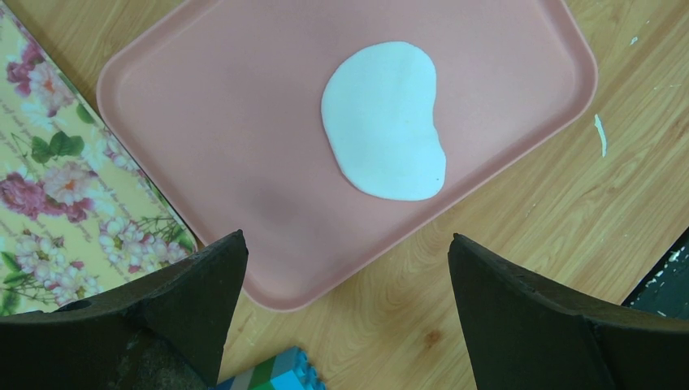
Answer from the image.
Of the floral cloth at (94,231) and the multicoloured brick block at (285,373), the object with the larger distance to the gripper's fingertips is the floral cloth.
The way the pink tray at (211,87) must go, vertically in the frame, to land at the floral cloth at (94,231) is down.
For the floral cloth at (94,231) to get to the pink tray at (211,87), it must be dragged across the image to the right.
